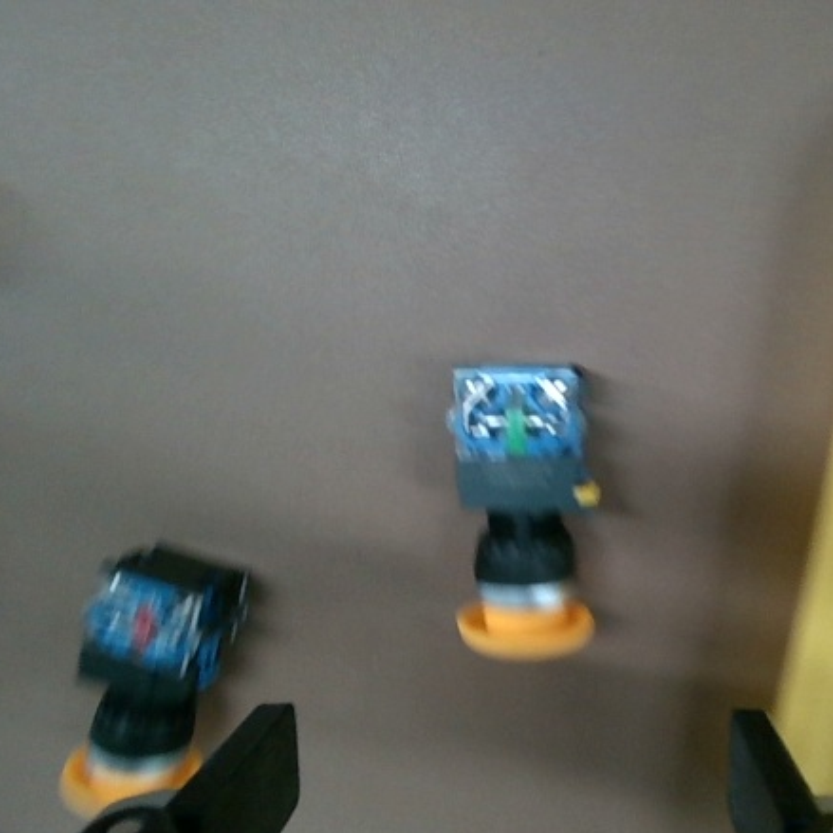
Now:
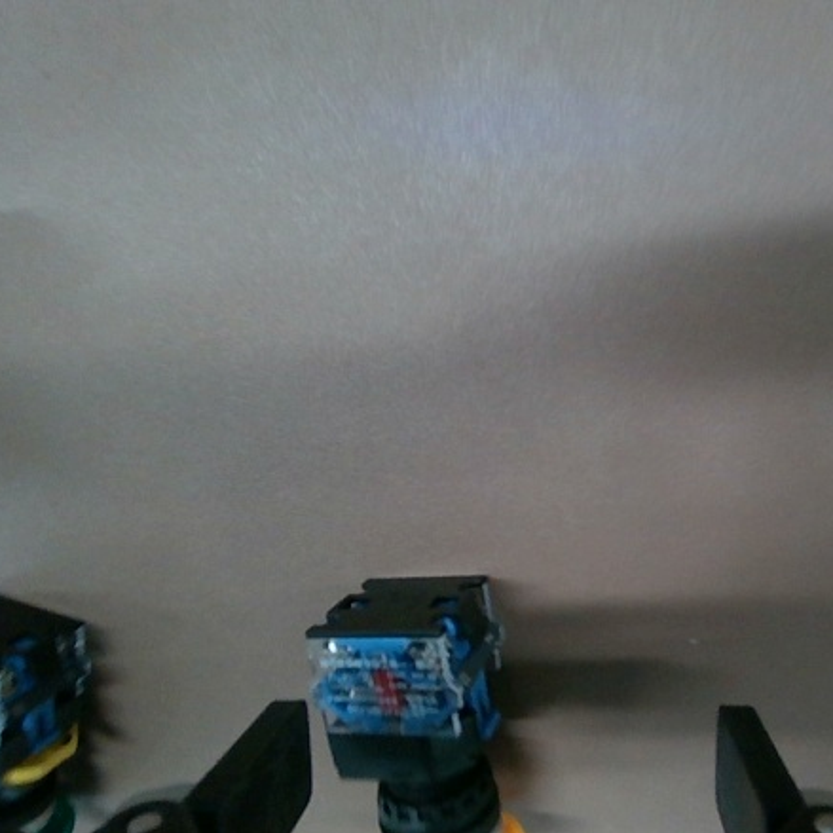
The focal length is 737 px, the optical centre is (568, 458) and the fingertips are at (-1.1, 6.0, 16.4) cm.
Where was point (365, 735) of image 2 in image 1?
[111, 655]
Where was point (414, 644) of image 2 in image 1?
[179, 593]
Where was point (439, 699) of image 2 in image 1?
[178, 644]
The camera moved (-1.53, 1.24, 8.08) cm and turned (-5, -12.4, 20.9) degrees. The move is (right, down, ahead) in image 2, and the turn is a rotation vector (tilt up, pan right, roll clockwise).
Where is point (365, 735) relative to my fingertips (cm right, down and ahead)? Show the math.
Same point in image 1: (111, 655)
Lens distortion: small
Corrected for the turn = (111, 655) rotated by (5, 12.4, -20.9) degrees = (388, 680)
Disparity in y = 680 - 735 = -55 px
Pixels from centre = 680 - 458 = 222 px
Depth = (focal length × move down - pixels from centre × move ahead) / disparity = (737 × 1.24 - 222 × 8.08) / (-55) = (913.88 - 1793.76) / (-55) = -879.88 / (-55) = 16.0 cm
Right of the camera = (x - centre x) × depth / focal length = (365 - 568) × 16.0 / 737 = -4.4 cm
Down from the camera = (y - centre y) × depth / focal length = (735 - 458) × 16.0 / 737 = 6.0 cm
From the fingertips = (right, down, depth) - fingertips = (-4.4, 6.0, 16.0) - (-1.1, 6.0, 16.4) = (-3.3, 0.0, -0.4) cm
Between the fingers? maybe
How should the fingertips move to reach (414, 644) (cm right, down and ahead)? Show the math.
Same point in image 1: (179, 593)
Lens distortion: small, but the shift is too small to rely on once the turn is undone
Depth by eye ≈ 14.8 cm
Right of the camera = (x - centre x) × depth / focal length = (414 - 568) × 14.8 / 737 = -3.1 cm
Down from the camera = (y - centre y) × depth / focal length = (644 - 458) × 14.8 / 737 = 3.7 cm
From the fingertips = (right, down, depth) - fingertips = (-3.1, 3.7, 14.8) - (-1.1, 6.0, 16.4) = (-2.0, -2.3, -1.6) cm
Between the fingers? no
